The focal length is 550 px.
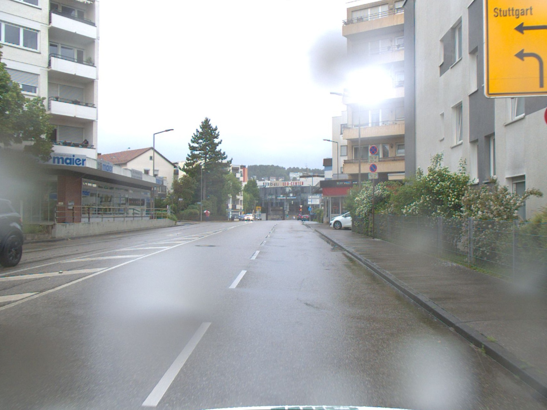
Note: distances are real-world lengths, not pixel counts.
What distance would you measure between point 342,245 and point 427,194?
5487mm

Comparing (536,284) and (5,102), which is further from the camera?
(5,102)

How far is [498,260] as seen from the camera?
12.4 meters

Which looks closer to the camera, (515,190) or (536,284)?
(536,284)

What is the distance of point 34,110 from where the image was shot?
79.8ft

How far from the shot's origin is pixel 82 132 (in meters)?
40.4

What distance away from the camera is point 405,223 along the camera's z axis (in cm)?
2008

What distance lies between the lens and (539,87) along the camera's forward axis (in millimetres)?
7600

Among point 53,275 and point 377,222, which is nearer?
point 53,275

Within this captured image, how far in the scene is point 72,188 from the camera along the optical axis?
110 feet

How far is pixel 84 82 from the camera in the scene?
40.1 meters

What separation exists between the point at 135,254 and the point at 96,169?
1945cm

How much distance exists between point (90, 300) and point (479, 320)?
5.80 m

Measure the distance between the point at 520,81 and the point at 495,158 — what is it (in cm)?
935

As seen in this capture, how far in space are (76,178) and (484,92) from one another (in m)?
30.2

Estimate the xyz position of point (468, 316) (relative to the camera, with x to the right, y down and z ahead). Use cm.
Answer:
(271, 148, 760)

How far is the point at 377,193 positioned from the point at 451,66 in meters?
20.2

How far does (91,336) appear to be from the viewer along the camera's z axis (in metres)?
6.44

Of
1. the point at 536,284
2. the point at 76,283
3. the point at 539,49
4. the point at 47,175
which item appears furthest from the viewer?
the point at 47,175

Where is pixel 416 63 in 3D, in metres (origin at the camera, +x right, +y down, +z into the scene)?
(2.10, -1.98, 8.03)

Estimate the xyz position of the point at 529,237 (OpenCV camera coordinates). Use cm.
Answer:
(461, 55, 986)

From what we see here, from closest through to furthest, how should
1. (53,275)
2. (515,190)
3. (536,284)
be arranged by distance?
(536,284) < (53,275) < (515,190)

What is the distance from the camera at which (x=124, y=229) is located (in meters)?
38.1
